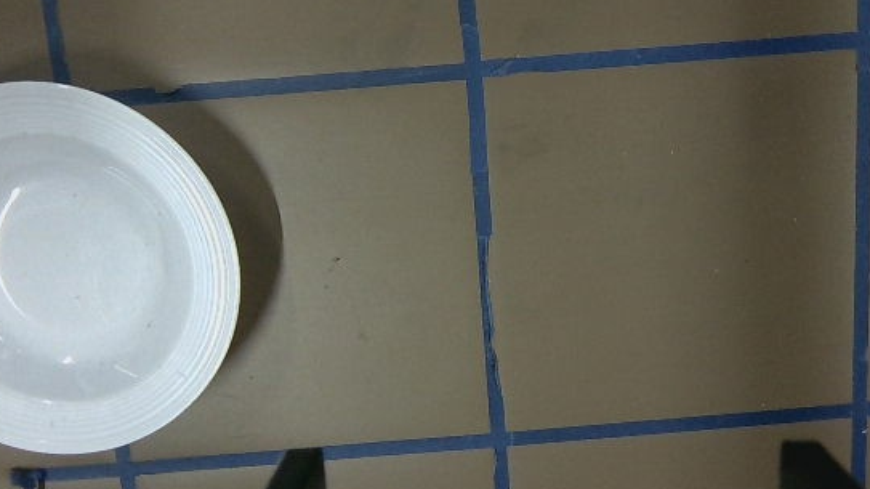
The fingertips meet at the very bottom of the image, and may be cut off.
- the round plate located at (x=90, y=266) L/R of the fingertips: left
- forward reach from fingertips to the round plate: 29.9 centimeters
